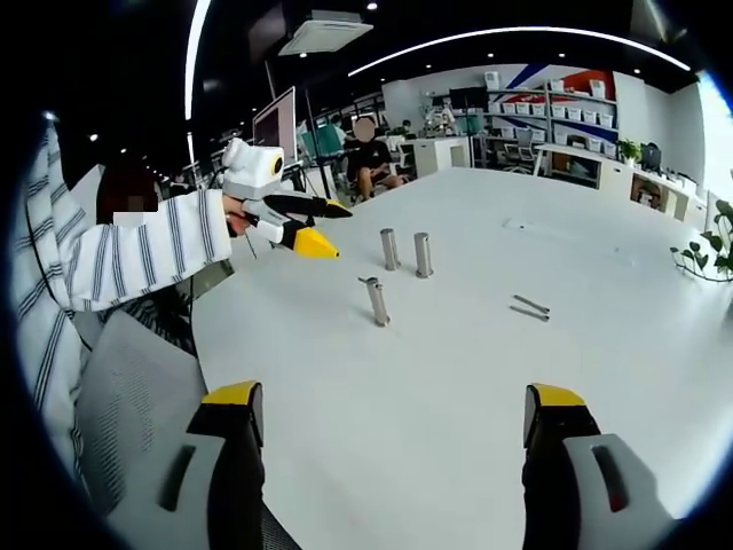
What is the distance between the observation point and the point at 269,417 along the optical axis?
0.199 meters

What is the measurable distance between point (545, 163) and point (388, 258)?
5.086 metres

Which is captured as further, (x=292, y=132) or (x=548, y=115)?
(x=548, y=115)

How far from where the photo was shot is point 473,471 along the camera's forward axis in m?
0.132

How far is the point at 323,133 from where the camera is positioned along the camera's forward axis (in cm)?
159.8

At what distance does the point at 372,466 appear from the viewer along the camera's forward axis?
0.498 ft

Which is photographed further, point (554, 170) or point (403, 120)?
point (403, 120)

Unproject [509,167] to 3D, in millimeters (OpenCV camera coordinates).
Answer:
(2460, -2180, 3900)

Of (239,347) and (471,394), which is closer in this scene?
(471,394)

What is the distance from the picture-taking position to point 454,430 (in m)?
0.167

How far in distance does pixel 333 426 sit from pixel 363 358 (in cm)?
8.4

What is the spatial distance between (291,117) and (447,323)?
67.5cm

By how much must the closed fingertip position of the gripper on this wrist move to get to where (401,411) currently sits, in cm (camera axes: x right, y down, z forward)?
(1.3, 5.5, 6.6)

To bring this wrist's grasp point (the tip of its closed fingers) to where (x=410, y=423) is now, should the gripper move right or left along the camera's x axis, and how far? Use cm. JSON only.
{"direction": "right", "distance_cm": 2.0}

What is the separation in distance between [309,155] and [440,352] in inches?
79.38

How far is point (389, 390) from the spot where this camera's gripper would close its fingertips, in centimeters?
9.7

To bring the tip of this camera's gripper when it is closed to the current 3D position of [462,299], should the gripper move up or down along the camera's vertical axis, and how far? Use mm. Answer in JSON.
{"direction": "up", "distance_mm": 36}

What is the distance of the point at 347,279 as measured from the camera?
386mm

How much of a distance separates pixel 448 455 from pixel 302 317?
254 mm

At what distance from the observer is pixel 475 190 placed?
26.56 inches

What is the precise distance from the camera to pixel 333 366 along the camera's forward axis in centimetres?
24.8

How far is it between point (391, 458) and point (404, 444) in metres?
0.017

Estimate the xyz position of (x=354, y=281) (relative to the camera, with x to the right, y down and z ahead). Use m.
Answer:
(-0.044, 0.002, 0.377)

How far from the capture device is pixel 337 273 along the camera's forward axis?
0.407 m

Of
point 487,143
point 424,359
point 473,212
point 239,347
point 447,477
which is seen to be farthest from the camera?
point 487,143

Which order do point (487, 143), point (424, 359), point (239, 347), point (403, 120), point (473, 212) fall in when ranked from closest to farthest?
point (424, 359) < point (239, 347) < point (473, 212) < point (487, 143) < point (403, 120)

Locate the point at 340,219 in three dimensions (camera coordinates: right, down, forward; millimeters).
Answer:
(-114, -164, 638)
